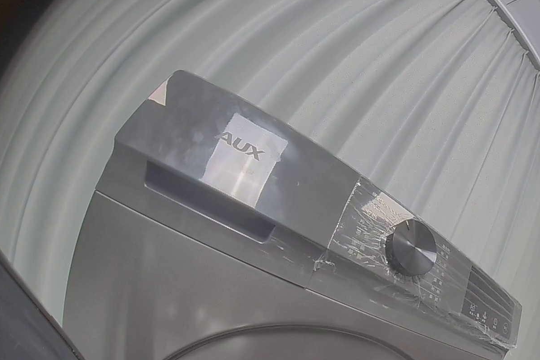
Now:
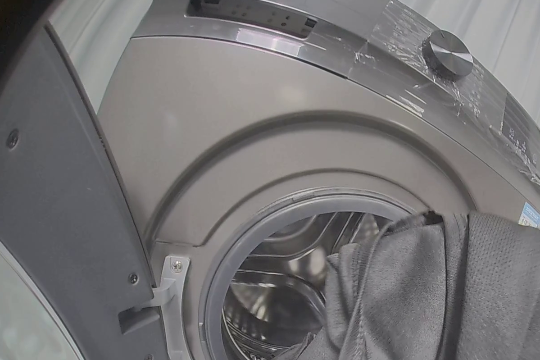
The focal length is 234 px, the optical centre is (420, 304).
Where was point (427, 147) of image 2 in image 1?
[386, 342]
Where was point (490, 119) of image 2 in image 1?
[450, 304]
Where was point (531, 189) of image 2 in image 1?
[491, 349]
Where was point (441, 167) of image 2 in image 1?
[399, 354]
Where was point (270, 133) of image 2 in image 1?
[236, 338]
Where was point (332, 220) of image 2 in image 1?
hidden
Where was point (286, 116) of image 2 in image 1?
[251, 327]
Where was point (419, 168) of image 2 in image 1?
[378, 358]
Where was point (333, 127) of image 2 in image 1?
[296, 332]
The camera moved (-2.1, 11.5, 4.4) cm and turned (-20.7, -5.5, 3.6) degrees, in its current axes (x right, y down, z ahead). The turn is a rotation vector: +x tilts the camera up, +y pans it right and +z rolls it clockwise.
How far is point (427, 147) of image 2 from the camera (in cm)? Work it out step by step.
In image 1: (386, 342)
Lens distortion: too large to triangulate
Depth ≈ 21.9 cm
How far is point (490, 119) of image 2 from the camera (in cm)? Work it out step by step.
In image 1: (450, 304)
Lens distortion: too large to triangulate
Depth ≈ 23.2 cm
